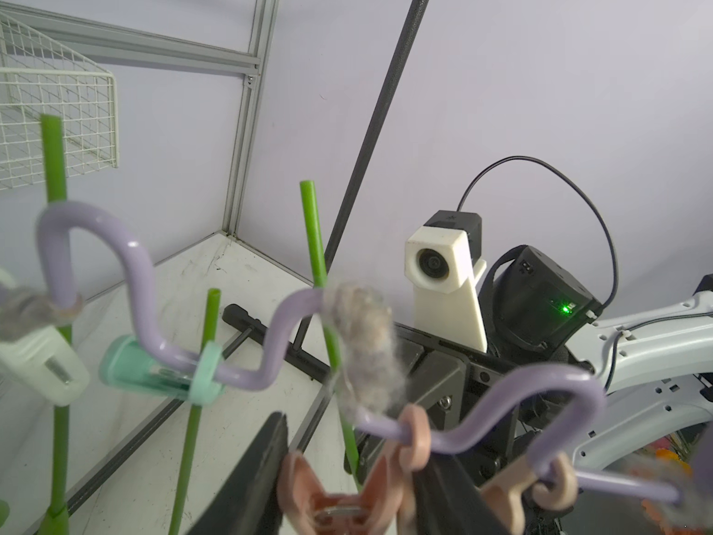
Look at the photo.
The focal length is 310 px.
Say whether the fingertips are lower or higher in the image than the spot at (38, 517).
higher
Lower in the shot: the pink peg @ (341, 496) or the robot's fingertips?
the pink peg @ (341, 496)
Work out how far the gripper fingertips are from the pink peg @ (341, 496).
0.017 metres
